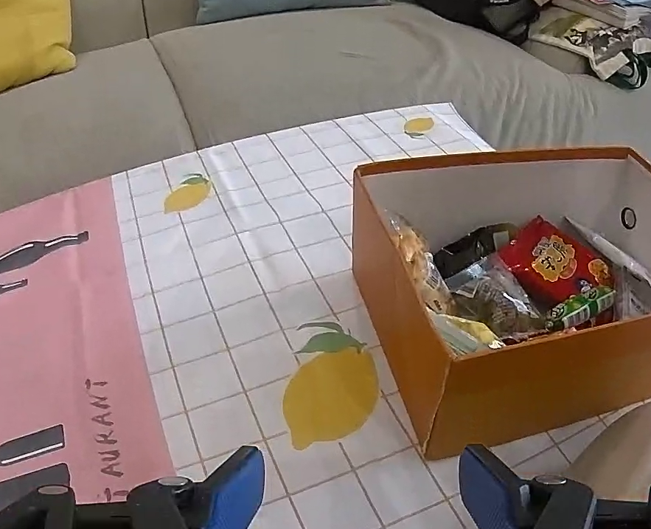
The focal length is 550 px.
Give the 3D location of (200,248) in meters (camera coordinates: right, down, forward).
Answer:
(-0.127, -0.018, 0.552)

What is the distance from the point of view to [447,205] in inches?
19.10

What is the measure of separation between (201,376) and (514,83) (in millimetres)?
778

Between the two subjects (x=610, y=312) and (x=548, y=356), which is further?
(x=610, y=312)

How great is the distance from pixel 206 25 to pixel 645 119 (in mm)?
972

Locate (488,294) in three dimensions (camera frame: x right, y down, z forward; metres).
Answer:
(0.130, 0.023, 0.428)

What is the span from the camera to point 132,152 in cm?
73.2

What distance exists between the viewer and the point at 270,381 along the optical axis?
0.423 m

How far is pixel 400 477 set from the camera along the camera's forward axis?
1.172ft

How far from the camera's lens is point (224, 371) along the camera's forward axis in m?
0.432

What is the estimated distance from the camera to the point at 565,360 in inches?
12.46

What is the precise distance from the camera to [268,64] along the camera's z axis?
915mm

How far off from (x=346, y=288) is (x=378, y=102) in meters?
0.426

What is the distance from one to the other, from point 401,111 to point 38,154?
1.777 ft

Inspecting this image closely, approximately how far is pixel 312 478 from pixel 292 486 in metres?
0.016

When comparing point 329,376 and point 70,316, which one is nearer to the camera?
point 329,376

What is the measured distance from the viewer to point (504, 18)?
3.535 ft

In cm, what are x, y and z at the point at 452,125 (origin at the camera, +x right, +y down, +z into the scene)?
(17.7, -20.0, 75.5)

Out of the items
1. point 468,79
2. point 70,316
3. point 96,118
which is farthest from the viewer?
point 468,79

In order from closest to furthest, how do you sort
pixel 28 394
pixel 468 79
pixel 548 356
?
pixel 548 356, pixel 28 394, pixel 468 79

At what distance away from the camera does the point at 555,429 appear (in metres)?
0.379

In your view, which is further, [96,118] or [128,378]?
[96,118]

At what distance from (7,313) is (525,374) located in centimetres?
47.9
